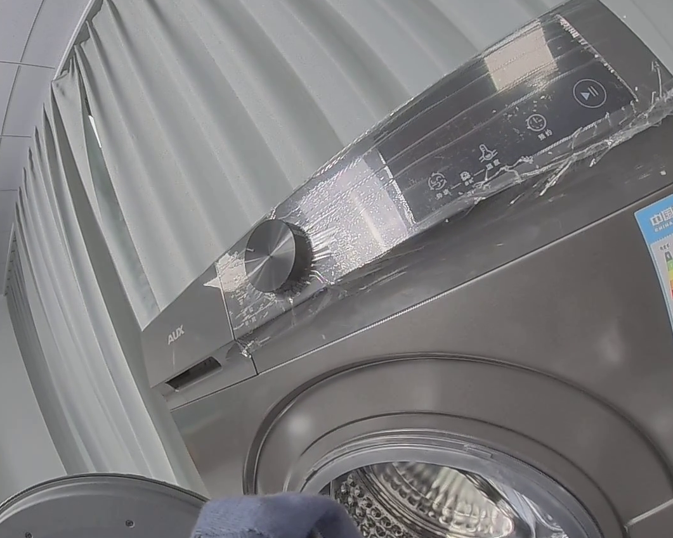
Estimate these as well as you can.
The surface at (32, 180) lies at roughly 178 cm from the camera.
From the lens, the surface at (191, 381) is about 36 cm away.
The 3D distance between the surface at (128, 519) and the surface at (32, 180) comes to 266 cm.
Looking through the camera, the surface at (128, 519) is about 25 cm away.
